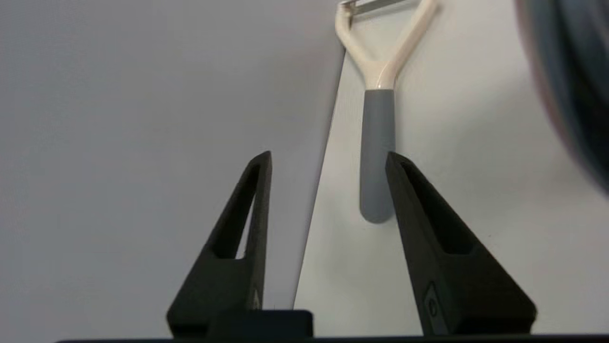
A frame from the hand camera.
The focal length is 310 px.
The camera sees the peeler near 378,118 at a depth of 0.20 m.
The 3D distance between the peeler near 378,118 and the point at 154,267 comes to 0.18 m.
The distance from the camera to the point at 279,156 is 0.23 m.
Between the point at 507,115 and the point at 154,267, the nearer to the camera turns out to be the point at 507,115.
